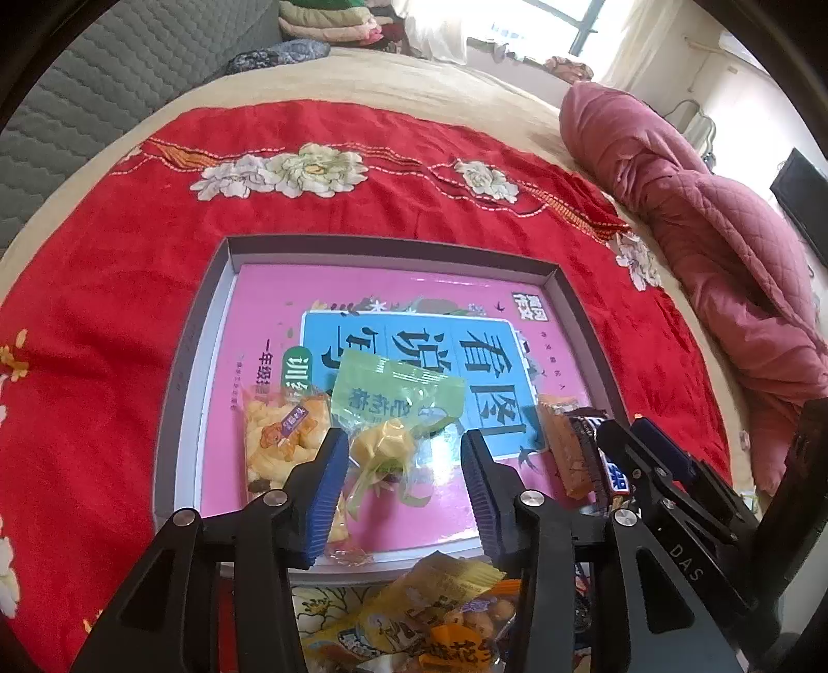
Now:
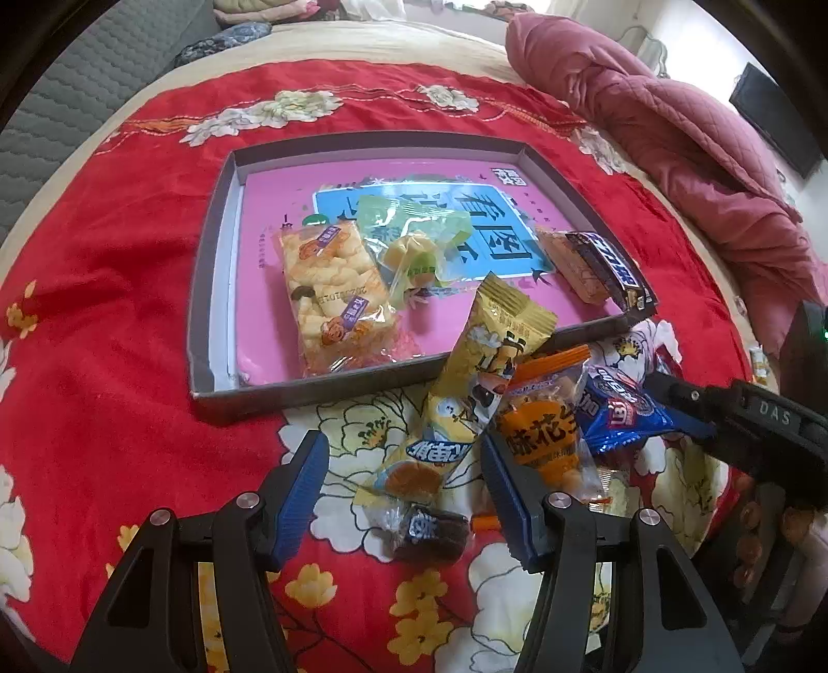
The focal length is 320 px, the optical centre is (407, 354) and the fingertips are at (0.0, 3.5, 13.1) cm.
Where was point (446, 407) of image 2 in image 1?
[376, 620]
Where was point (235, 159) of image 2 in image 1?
[229, 246]
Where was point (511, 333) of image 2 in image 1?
[444, 597]
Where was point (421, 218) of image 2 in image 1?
[410, 383]
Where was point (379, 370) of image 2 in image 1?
[323, 573]
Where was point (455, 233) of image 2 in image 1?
[443, 414]
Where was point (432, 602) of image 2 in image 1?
out of view
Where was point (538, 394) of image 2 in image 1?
[469, 618]
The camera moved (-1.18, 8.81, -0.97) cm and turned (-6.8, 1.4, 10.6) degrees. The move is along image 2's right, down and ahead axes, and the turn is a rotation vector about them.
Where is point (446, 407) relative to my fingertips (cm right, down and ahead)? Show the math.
Same point in image 1: (376, 620)
Lens distortion: too large to triangulate
Depth ≈ 13.4 cm
Right of the camera = (x - centre x) * depth / focal length = (446 - 407) * 13.4 / 320 = 1.6 cm
Down from the camera = (y - centre y) * depth / focal length = (407 - 354) * 13.4 / 320 = 2.2 cm
From the fingertips = (right, down, depth) - fingertips = (1.6, 2.2, 13.4) - (0.0, 3.5, 13.1) = (1.6, -1.3, 0.3) cm
Between the fingers? maybe
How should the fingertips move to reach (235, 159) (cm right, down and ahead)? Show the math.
Same point in image 1: (229, 246)
Lens distortion: too large to triangulate
Depth ≈ 21.0 cm
Right of the camera ≈ -15.0 cm
Down from the camera ≈ -17.0 cm
From the fingertips = (right, down, depth) - fingertips = (-15.0, -17.0, 21.0) - (0.0, 3.5, 13.1) = (-15.0, -20.5, 7.9) cm
Between the fingers? no
